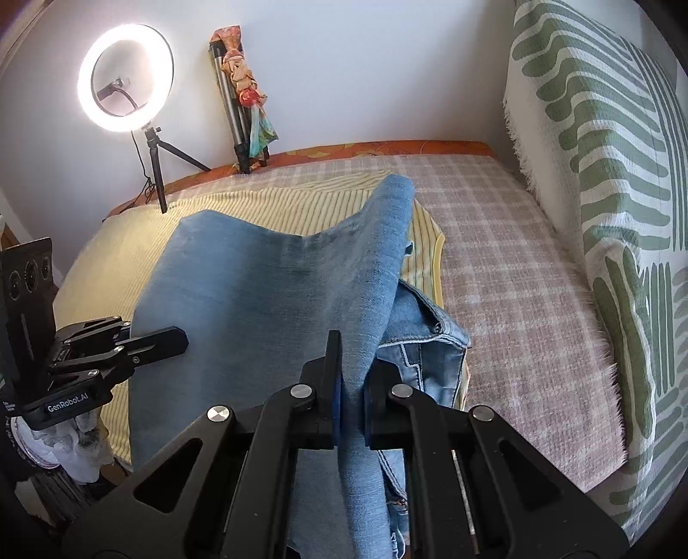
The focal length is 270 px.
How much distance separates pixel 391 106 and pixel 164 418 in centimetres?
57.3

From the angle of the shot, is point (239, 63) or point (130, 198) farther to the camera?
point (130, 198)

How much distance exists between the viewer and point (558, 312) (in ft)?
0.750

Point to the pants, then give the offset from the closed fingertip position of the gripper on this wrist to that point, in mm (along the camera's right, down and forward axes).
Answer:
[266,293], offset (-59, -24, 60)

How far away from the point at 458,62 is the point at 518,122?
6.48 inches

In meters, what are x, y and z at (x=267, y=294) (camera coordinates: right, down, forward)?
(-0.057, 0.014, 0.188)

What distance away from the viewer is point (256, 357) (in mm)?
160

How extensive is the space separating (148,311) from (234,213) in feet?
0.997

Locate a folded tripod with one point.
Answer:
[240, 108]

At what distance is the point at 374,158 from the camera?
1.502 feet

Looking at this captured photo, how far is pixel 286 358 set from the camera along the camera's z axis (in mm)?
156

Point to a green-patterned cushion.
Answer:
(602, 172)

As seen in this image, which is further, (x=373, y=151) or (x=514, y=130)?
(x=373, y=151)

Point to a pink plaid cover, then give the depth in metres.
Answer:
[516,275], 0.267 metres

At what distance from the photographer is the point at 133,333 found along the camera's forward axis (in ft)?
0.424

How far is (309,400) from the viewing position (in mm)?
72

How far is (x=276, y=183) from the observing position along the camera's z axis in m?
0.449

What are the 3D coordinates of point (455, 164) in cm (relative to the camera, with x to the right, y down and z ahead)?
(19.4, -19.6, 41.8)

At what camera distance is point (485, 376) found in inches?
8.19

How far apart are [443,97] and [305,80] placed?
27.1cm

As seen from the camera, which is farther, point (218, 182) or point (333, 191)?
point (218, 182)
